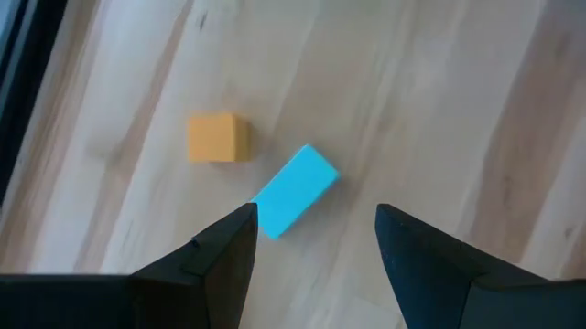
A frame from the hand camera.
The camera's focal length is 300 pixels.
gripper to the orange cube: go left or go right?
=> Left
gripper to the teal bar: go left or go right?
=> Left
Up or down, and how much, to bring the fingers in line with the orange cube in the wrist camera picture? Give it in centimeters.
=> Up by 1.1 cm
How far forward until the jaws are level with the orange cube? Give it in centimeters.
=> 7.7 cm
